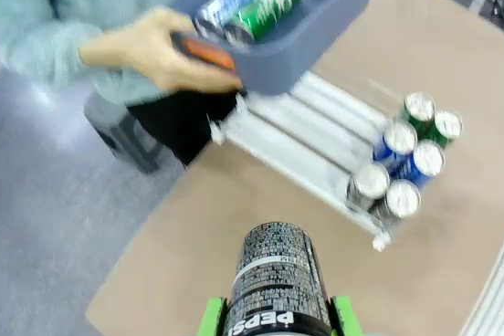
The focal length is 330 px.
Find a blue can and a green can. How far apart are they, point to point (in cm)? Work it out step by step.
Blue can: pixel (398, 141), depth ≈ 45.3 cm
Green can: pixel (418, 110), depth ≈ 46.7 cm
Difference across the image ≈ 7.2 cm
Depth difference = 46.7 - 45.3 = 1.4 cm
Straight-line distance = sqrt(difference across the image^2 + depth difference^2) = sqrt(7.2^2 + 1.4^2) = 7.3 cm
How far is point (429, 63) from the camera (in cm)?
65.7
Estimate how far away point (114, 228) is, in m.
1.484
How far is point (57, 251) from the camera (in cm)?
145.3
